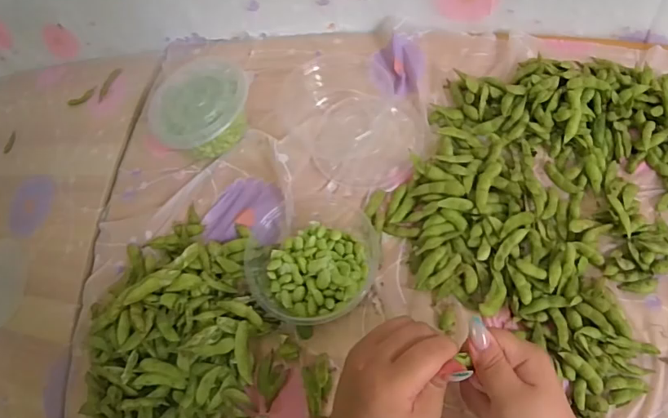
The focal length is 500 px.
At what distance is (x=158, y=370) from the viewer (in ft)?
1.376

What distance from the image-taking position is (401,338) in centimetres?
30.6

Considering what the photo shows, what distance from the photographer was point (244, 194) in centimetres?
53.1

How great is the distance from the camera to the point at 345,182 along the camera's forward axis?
508mm

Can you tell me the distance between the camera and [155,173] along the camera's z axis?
56.3 cm

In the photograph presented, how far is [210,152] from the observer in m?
0.541

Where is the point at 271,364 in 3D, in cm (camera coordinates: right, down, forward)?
(-6.1, 13.9, 43.9)

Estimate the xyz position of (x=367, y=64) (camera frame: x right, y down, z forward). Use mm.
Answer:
(35, -166, 569)

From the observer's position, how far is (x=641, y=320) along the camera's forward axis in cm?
38.2

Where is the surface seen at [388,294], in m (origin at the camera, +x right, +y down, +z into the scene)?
(0.047, 0.076, 0.443)

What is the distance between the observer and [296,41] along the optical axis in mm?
634

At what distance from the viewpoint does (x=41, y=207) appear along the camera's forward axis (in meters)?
0.597
